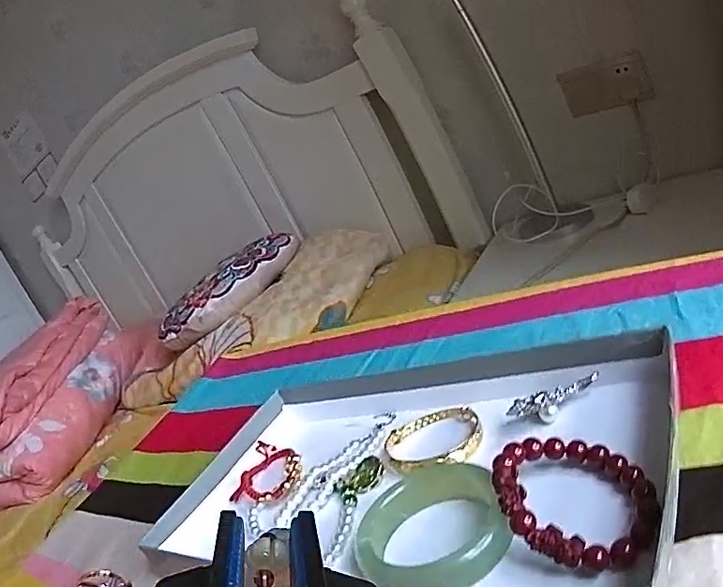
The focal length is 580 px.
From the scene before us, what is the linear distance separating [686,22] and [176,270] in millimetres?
1495

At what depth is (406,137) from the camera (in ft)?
3.954

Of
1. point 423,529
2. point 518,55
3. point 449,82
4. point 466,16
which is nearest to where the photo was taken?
point 423,529

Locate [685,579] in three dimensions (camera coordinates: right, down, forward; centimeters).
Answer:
(13.1, 10.1, 17.7)

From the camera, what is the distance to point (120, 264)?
1.796m

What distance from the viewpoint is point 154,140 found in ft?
4.849

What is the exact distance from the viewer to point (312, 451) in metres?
0.390

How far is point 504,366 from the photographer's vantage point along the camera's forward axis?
1.123 ft

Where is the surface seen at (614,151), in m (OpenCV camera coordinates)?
(0.503, -0.292, 1.044)

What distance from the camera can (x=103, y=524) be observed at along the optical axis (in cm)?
43.0

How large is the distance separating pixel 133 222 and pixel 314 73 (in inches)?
30.78

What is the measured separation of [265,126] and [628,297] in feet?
3.570

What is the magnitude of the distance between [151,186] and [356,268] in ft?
2.387

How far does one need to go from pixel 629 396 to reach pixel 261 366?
16.18 inches

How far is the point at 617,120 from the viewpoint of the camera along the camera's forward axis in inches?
39.86

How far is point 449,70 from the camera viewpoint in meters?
1.118

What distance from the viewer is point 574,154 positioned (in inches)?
42.69

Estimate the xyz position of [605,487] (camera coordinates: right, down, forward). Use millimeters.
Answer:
(117, 84, 242)

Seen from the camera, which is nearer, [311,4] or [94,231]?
[311,4]

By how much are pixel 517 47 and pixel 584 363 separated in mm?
909

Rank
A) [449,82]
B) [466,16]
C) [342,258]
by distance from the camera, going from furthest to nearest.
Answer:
1. [342,258]
2. [449,82]
3. [466,16]

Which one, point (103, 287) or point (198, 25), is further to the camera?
point (103, 287)

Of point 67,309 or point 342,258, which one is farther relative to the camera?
point 67,309
